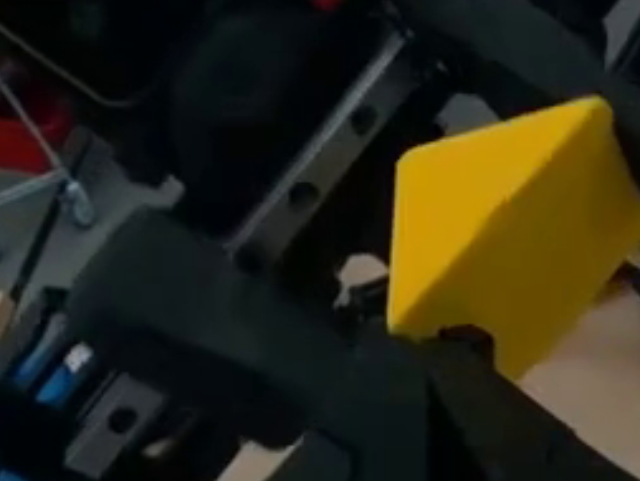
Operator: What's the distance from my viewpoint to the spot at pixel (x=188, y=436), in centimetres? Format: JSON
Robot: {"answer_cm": 18.9}
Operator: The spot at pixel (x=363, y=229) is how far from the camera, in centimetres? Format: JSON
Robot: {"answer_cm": 19.3}
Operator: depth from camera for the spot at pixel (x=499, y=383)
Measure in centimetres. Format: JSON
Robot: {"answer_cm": 8.6}
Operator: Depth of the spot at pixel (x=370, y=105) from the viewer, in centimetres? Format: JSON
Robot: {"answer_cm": 17.4}
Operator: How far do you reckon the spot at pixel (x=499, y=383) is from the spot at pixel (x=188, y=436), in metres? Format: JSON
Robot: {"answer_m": 0.118}
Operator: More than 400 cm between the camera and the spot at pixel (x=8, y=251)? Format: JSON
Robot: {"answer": false}
